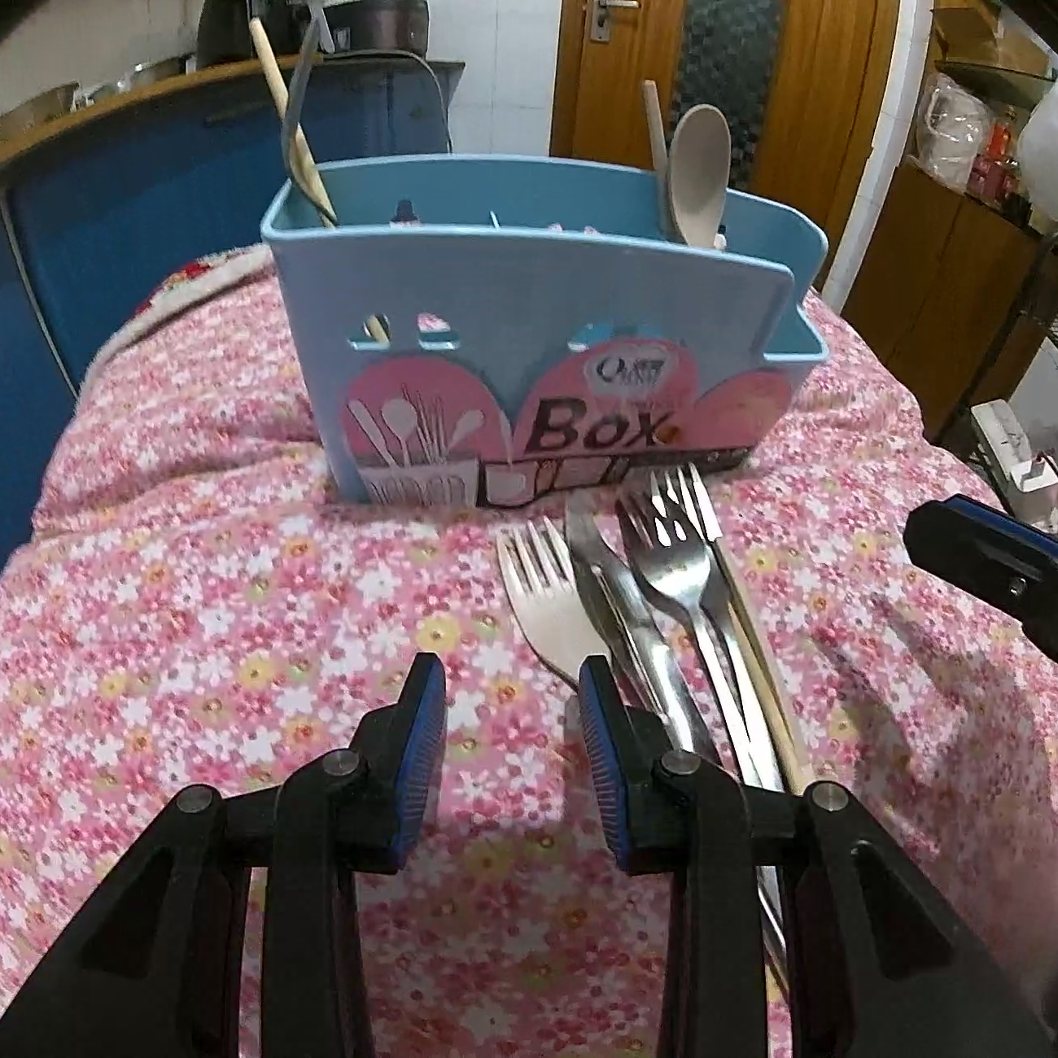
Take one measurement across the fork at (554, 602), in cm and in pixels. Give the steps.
True span: about 2.2 cm
Endpoints: (516, 618), (578, 593)
Apparent span = sqrt((578 - 516)^2 + (618 - 593)^2) = 67 px
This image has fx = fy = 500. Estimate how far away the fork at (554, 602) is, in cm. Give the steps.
Depth = focal length * true span / apparent span = 500 * 2.2 / 67 = 16.4 cm
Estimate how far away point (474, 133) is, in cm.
105.7
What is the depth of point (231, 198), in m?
0.483
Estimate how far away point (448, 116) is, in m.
1.014
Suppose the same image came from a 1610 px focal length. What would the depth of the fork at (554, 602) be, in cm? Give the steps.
Depth = focal length * true span / apparent span = 1610 * 2.2 / 67 = 52.9 cm
